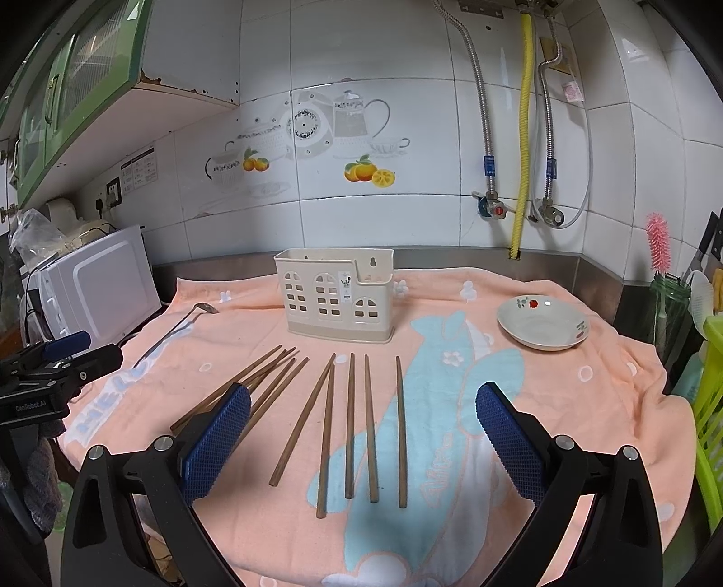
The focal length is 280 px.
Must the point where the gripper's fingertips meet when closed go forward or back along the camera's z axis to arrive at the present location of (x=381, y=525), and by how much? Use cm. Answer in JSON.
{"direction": "forward", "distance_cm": 6.3}

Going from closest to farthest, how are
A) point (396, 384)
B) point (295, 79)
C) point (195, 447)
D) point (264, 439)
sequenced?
point (195, 447) < point (264, 439) < point (396, 384) < point (295, 79)

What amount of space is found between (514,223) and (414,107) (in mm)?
312

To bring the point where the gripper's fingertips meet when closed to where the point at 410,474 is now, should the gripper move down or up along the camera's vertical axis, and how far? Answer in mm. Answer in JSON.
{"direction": "down", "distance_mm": 133}

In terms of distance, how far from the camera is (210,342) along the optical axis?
18.52 inches

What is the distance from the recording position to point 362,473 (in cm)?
24.8

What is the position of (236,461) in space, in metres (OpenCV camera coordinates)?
(-0.141, 0.174, 0.257)

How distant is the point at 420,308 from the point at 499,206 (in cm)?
25.6

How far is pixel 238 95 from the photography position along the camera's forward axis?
0.43 metres

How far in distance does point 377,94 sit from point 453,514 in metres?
0.65

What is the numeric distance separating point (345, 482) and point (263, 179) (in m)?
0.57

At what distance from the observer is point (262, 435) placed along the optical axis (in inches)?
11.55

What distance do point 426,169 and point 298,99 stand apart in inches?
11.93

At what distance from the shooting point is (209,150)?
50.0cm

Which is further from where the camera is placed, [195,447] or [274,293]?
[274,293]

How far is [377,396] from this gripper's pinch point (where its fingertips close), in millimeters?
236

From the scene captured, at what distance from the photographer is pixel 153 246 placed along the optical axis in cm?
63.0

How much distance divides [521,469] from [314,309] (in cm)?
42.0

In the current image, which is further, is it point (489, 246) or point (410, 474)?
point (489, 246)

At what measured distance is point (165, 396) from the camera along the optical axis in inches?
13.47

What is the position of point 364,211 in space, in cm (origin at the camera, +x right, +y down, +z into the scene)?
(0.8, -19.4, 54.1)

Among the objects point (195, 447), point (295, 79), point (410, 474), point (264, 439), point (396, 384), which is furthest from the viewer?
point (295, 79)

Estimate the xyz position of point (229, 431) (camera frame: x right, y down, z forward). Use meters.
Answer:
(-0.047, 0.045, 0.085)

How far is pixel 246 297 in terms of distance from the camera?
1.960 ft

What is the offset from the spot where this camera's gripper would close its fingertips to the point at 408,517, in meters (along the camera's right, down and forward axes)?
(0.043, 0.155, 0.068)

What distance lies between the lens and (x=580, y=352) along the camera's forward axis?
34.3 cm
